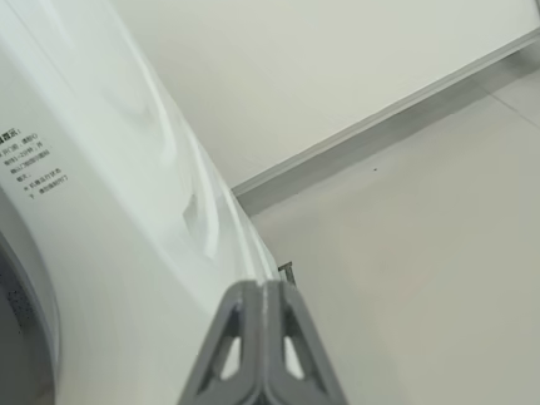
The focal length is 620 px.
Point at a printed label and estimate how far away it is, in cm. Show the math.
Pixel: (18, 146)
Edge pixels: (6, 131), (50, 190)
Size in the image = sqrt((50 - 6)^2 + (190 - 131)^2) = 74 px
Real size: about 4.2 cm
Distance = focal length * real size / size in the image = 620 * 4.2 / 74 = 35.2 cm
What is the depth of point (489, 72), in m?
1.063
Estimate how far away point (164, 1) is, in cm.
86.7
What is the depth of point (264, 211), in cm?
108.1
